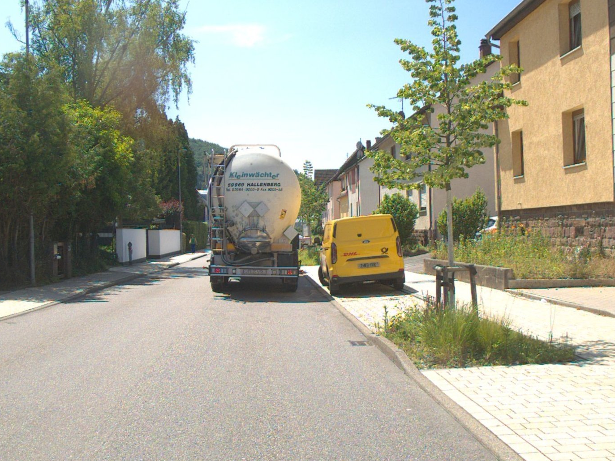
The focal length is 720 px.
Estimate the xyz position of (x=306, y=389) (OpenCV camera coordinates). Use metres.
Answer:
(-0.01, 1.56, 7.45)

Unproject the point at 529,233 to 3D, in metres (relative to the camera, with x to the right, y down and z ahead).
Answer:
(5.79, 0.08, 19.29)

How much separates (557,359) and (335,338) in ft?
11.8

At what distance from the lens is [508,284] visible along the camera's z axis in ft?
56.0

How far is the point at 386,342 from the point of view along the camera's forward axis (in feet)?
33.0

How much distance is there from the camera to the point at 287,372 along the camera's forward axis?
27.4ft

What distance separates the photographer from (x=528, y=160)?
22.7 meters

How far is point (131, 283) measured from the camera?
79.4ft

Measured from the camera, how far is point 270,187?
18.4 m

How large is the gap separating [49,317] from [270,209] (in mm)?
6413

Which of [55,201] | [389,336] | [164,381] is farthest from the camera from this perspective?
[55,201]

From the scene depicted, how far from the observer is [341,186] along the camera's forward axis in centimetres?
7790

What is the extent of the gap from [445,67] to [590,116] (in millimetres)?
10074

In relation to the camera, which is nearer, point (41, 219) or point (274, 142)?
point (274, 142)

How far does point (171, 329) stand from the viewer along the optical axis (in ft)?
39.3

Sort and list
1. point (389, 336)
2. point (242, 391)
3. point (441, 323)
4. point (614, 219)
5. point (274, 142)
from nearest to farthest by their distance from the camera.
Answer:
point (242, 391) < point (441, 323) < point (389, 336) < point (614, 219) < point (274, 142)

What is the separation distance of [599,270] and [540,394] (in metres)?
11.0

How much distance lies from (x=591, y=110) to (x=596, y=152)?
1.05 metres

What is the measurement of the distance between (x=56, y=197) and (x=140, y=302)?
5895 millimetres

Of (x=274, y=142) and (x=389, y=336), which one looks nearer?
(x=389, y=336)

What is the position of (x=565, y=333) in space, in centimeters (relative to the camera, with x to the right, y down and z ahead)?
(356, 136, 1022)

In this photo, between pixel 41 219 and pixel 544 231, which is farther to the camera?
pixel 41 219

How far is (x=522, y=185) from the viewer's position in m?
23.3
